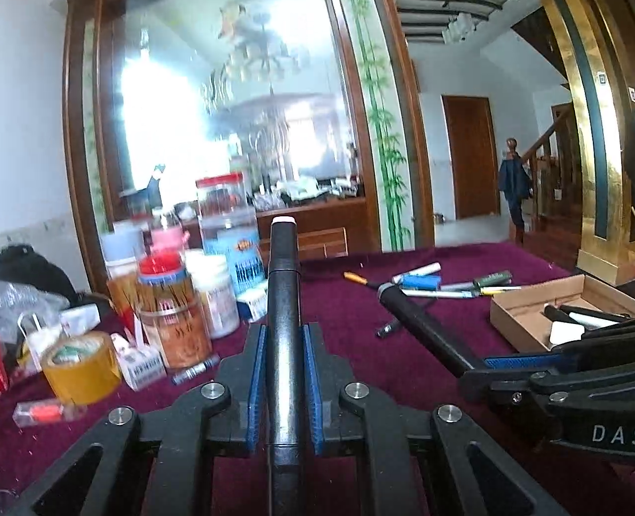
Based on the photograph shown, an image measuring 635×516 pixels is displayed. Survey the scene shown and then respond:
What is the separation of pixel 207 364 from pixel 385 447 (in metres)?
0.321

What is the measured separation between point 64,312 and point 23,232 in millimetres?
679

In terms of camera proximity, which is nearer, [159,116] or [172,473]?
[172,473]

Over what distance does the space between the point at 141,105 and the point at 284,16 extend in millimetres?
862

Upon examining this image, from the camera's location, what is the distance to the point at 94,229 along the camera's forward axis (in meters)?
1.365

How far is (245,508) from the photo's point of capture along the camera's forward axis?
0.156 meters

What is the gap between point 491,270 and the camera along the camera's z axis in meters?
0.536

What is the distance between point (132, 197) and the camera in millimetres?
1163

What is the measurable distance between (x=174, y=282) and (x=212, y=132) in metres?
1.222

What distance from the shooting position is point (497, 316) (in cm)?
33.9

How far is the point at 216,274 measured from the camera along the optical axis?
404 mm

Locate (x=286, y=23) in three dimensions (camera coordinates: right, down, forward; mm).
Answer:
(-112, -1133, 1161)

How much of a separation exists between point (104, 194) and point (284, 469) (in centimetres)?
158.7

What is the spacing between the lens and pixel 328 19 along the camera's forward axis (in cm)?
115.1

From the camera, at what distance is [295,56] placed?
1.215 metres

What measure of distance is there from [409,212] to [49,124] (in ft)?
6.513

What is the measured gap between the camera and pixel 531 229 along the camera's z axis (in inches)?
113.99

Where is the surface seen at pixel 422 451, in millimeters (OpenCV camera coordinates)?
(30, 52, 67)

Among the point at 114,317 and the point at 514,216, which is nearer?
the point at 114,317

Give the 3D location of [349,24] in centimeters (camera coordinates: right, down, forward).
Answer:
(18.7, -110.6, 114.5)

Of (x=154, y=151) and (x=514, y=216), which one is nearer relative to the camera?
(x=154, y=151)

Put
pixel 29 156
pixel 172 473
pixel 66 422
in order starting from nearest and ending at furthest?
pixel 172 473 → pixel 66 422 → pixel 29 156

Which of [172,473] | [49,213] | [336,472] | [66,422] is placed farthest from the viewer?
[49,213]
